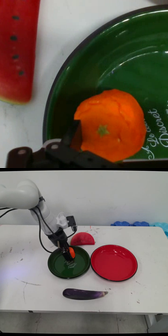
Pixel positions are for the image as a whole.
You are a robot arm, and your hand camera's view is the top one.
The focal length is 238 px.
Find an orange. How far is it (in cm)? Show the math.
Location: (110, 124)
Endpoints: (75, 111), (145, 136)
Size in the image = sqrt((145 - 75)**2 + (136 - 111)**2) = 74 px
Actual size ~ 5.9 cm
Depth = focal length * actual size / size in the image = 238 * 5.9 / 74 = 19.0 cm
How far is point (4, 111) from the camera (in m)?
0.240
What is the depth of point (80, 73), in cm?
22.0
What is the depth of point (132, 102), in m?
0.188
